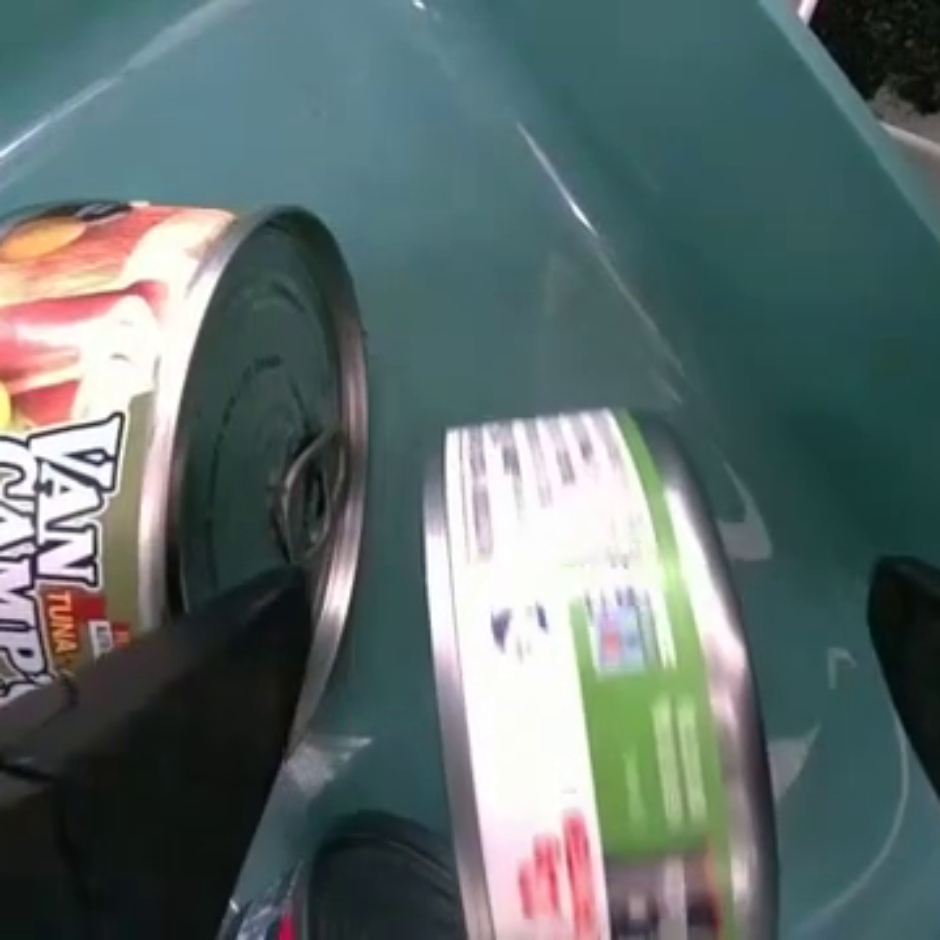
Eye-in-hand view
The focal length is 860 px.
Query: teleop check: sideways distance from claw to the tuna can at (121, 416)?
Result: For the tuna can at (121, 416): 5.5 centimeters left.
